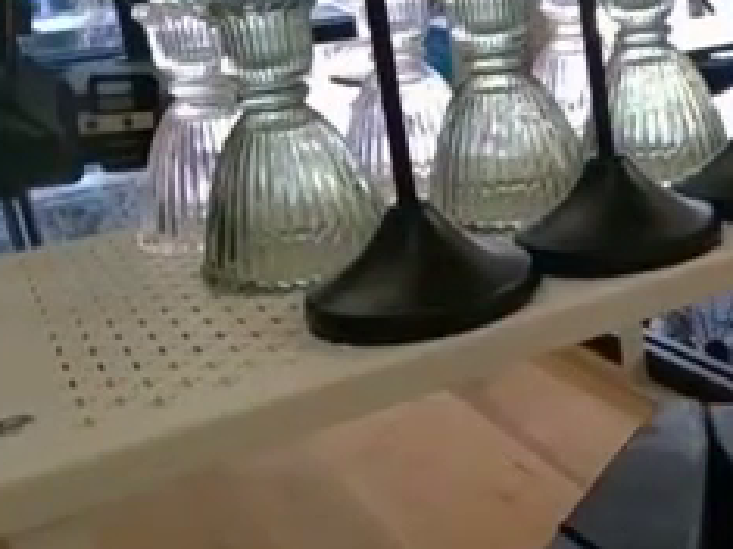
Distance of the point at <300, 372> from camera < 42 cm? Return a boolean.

true

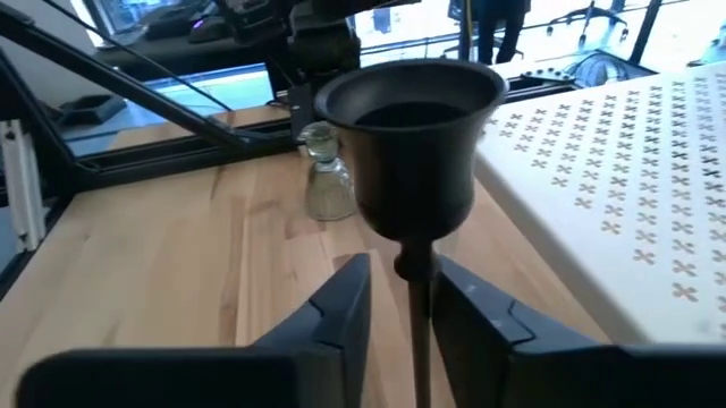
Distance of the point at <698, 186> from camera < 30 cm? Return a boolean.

true

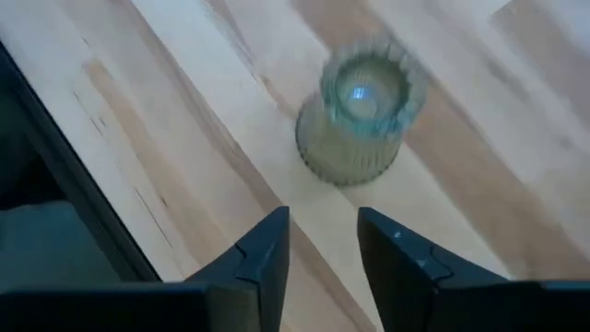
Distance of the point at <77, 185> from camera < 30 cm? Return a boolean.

true

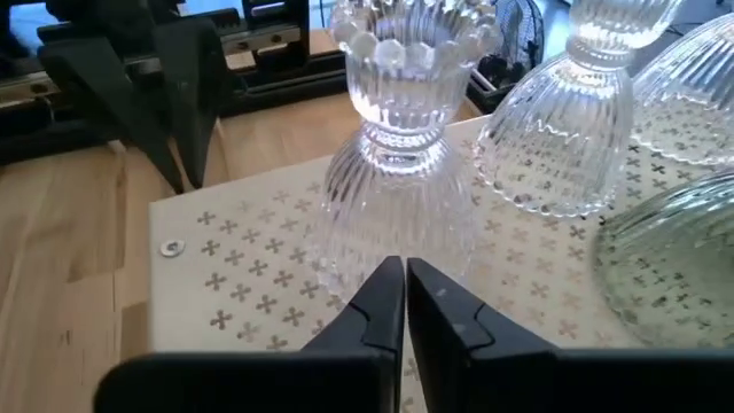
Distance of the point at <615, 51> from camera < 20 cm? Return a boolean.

true

